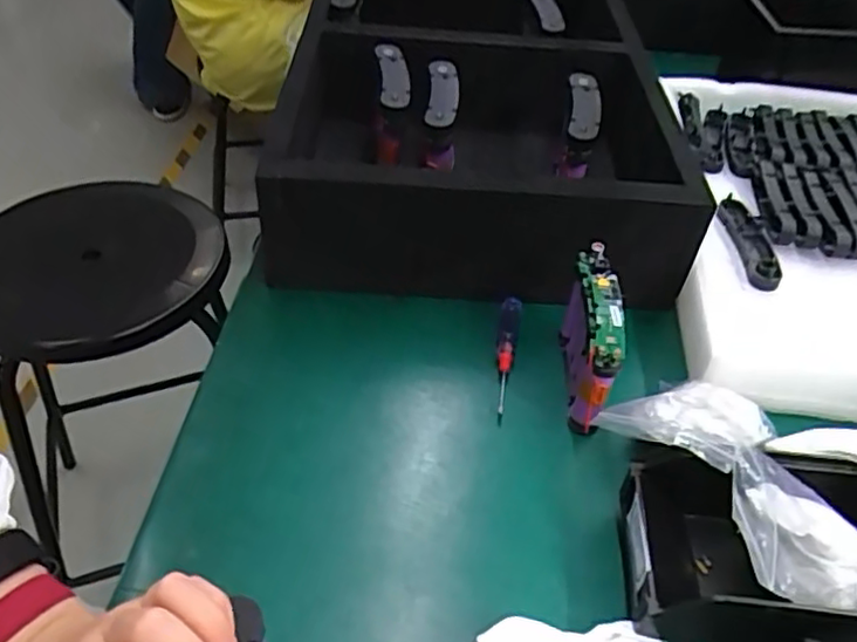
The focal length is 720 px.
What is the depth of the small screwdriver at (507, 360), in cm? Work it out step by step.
Opposite edges: (519, 299), (498, 424)
Actual size parallel to the image plane ≈ 10.3 cm
Size in pixels = √((519 − 498)² + (424 − 299)²) = 127 px
Distance from the camera = focal length × actual size ÷ size in pixels = 720 × 10.3 ÷ 127 = 58.4 cm
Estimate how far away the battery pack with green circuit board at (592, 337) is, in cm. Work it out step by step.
Opposite edges: (582, 250), (591, 432)
Actual size parallel to the image plane ≈ 13.6 cm
Size in pixels = √((591 − 582)² + (432 − 250)²) = 182 px
Distance from the camera = focal length × actual size ÷ size in pixels = 720 × 13.6 ÷ 182 = 53.8 cm
